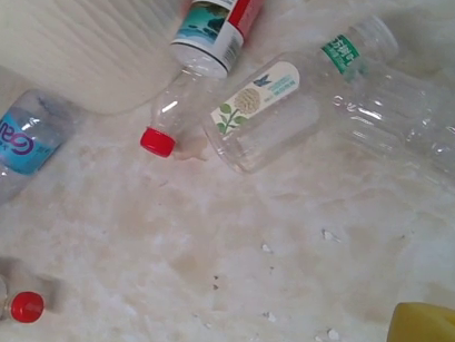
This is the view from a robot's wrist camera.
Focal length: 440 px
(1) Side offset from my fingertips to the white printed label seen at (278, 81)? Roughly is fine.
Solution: right 3 inches
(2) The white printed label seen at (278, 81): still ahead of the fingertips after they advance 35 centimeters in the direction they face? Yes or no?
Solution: no
